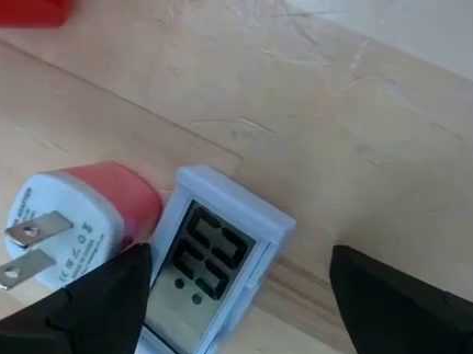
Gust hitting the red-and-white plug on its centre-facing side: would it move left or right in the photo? left
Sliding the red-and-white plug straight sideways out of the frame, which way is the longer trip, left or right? right
